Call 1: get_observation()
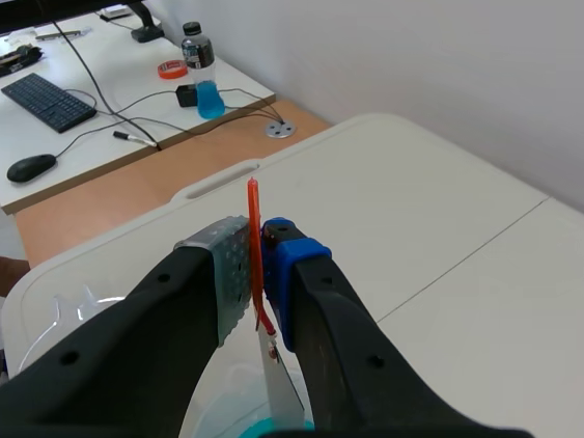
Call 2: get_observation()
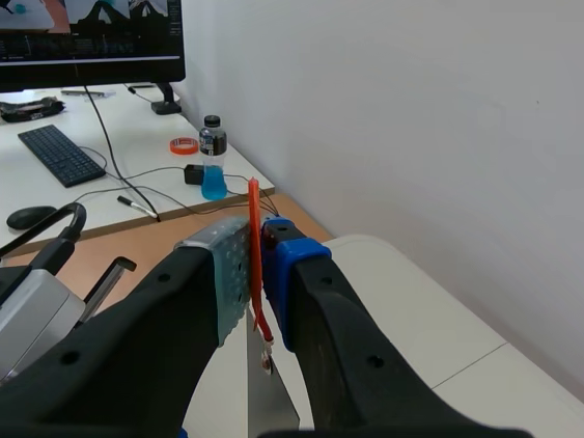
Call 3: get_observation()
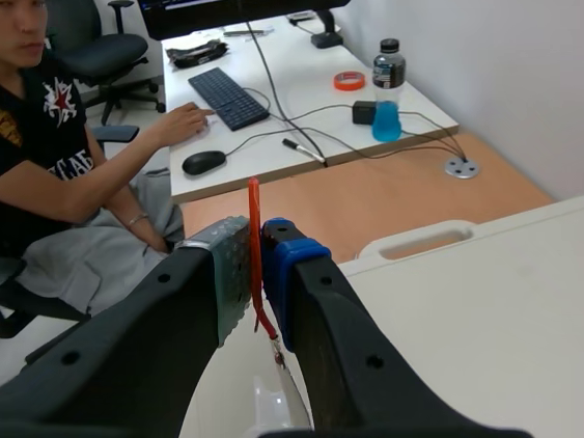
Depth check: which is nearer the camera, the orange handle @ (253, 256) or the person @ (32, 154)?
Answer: The orange handle
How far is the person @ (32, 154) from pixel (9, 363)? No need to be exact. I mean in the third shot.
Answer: 92 cm
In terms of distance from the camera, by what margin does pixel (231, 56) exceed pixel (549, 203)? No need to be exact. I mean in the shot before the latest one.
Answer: 68 cm
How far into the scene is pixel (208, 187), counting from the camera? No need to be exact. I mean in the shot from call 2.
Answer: 108 cm
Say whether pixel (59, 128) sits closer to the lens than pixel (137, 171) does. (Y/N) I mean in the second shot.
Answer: N
